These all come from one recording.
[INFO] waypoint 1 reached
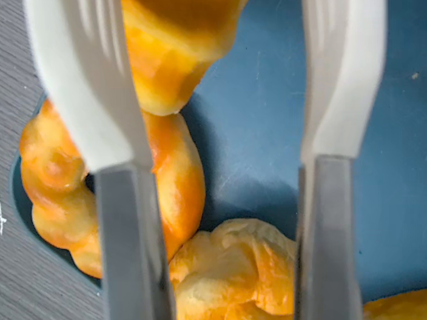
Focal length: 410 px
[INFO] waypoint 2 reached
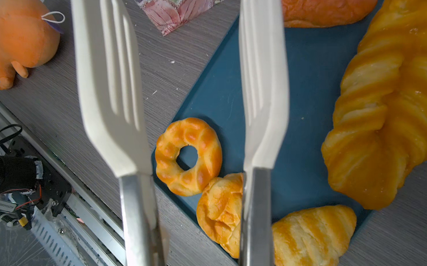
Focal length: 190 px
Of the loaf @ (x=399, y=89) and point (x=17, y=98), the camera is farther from point (x=17, y=98).
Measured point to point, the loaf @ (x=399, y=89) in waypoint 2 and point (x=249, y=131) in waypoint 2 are 236 millimetres apart.
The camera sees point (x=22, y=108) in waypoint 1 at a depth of 251 millimetres.
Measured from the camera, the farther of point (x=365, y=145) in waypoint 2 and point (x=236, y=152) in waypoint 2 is point (x=236, y=152) in waypoint 2.
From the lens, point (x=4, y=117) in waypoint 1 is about 256 millimetres away.
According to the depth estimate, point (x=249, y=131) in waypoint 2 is 71 millimetres from the camera.
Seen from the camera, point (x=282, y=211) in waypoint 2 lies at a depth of 246 millimetres.
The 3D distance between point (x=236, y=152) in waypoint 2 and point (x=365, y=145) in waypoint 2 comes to 142 millimetres.
